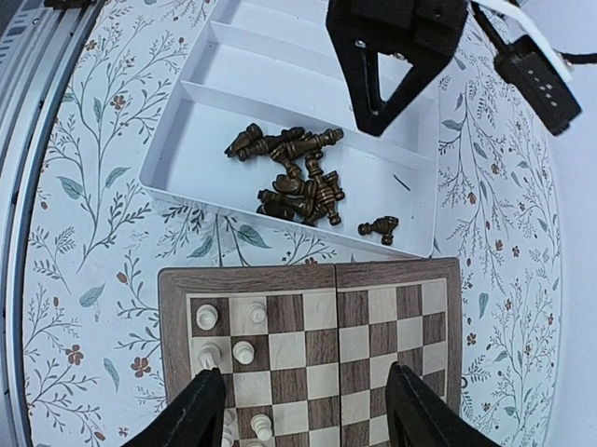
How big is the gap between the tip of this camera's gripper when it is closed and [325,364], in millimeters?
168

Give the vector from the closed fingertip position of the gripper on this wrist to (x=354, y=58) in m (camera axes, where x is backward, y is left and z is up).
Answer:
(-0.067, -0.029, 0.144)

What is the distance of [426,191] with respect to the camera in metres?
0.308

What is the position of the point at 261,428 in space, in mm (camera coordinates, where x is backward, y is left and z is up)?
(-203, 29, -156)

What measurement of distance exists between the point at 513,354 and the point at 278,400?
1.072 feet

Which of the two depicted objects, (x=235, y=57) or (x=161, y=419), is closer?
(x=161, y=419)

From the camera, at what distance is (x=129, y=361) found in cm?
22.6

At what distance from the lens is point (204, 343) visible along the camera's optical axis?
8.85 inches

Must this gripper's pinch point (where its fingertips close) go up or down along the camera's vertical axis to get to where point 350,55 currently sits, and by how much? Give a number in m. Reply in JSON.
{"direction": "up", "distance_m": 0.145}

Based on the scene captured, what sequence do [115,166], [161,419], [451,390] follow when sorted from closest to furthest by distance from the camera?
[161,419] < [115,166] < [451,390]

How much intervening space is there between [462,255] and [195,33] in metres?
0.392

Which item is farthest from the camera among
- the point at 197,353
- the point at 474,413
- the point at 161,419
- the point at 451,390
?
the point at 474,413

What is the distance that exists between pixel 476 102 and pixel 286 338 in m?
0.409

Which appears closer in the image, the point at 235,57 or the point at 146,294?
the point at 146,294

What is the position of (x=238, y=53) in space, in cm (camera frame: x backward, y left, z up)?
(-30.2, 6.5, 17.8)

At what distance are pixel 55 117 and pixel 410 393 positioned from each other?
0.353 m

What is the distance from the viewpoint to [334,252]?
0.293m

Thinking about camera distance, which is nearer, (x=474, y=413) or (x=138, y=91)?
(x=138, y=91)

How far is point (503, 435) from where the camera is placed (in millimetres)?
315

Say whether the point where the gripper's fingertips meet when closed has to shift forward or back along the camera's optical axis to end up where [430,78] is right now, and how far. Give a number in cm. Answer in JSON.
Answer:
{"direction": "forward", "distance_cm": 5.2}

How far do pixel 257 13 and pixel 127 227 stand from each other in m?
0.278

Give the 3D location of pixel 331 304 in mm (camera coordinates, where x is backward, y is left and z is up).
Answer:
(-257, -26, -69)

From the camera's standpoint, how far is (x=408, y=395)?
0.076 m

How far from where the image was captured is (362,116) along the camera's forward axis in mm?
193

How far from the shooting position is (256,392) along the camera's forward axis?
22.7 centimetres

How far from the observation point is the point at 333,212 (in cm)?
28.5

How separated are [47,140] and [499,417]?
24.75 inches
